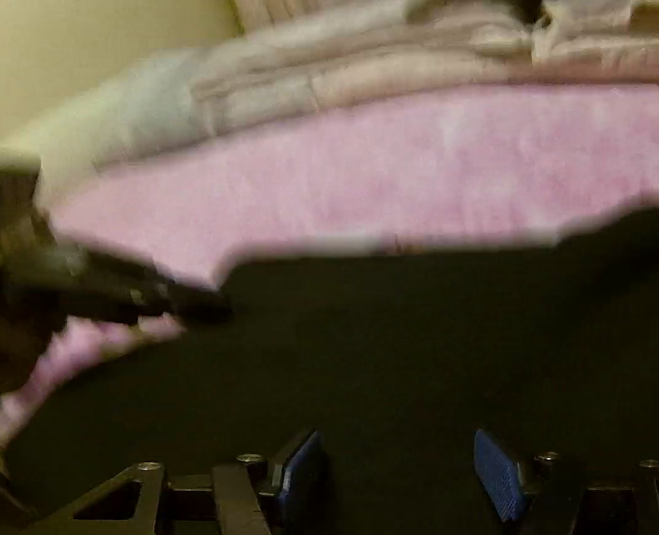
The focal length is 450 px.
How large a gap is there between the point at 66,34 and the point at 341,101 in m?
1.266

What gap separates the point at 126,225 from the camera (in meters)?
0.665

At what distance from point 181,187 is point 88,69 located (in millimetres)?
1120

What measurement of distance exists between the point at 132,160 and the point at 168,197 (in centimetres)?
43.0

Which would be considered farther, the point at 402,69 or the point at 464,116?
the point at 402,69

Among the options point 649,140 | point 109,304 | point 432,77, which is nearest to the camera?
point 109,304

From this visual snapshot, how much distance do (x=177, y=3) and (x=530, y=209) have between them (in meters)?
1.840

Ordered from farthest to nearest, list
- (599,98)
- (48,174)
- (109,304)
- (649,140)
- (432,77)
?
(48,174), (432,77), (599,98), (649,140), (109,304)

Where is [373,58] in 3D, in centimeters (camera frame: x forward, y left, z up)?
(72.9, -6.5, 36.1)

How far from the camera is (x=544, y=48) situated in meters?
0.581

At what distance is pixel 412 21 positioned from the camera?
2.247ft

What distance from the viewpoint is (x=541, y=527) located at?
5.8cm

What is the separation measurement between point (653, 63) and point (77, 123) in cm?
128.1

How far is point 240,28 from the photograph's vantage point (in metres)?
1.789

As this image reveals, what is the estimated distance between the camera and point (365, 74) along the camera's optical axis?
724mm

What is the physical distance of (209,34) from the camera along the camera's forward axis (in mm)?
1711

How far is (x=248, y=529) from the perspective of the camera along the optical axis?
6.4 centimetres

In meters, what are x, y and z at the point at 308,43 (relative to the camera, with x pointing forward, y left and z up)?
(0.775, 0.049, 0.415)

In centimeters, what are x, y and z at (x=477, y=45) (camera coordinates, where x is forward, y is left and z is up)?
(63.8, -21.8, 35.9)

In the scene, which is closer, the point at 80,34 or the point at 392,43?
the point at 392,43

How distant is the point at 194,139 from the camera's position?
0.901 meters

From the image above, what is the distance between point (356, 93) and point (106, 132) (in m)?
0.699

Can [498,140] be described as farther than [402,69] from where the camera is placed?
No
